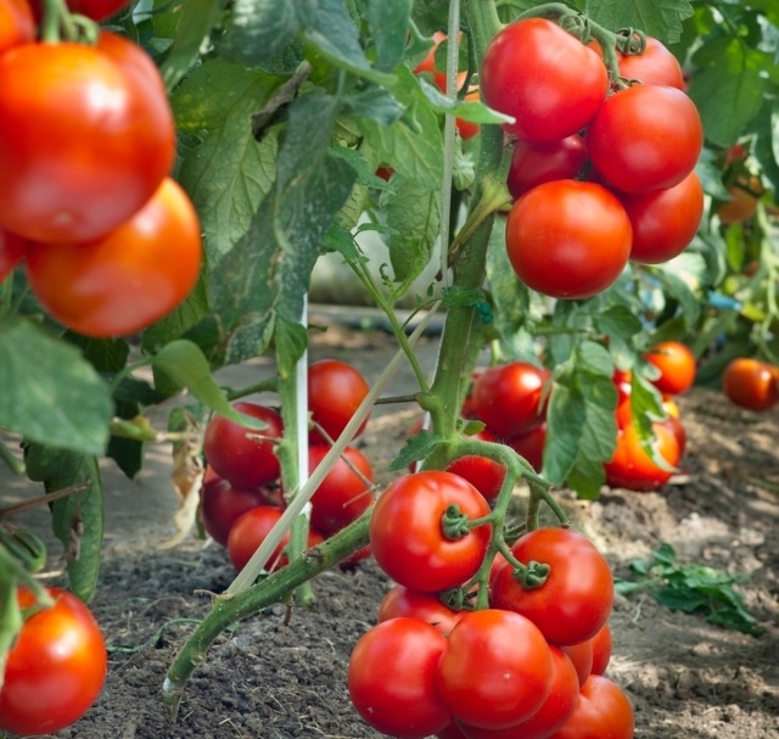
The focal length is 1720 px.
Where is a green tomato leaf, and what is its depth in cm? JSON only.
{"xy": [73, 510], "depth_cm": 95.7}
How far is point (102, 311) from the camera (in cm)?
74.0
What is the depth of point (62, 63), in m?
0.706
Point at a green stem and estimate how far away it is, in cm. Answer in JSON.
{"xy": [259, 602], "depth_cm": 105.5}
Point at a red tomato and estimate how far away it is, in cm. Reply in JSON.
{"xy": [122, 269], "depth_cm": 73.3}
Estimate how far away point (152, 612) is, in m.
1.377
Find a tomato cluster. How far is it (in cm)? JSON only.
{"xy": [592, 157], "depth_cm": 100.2}
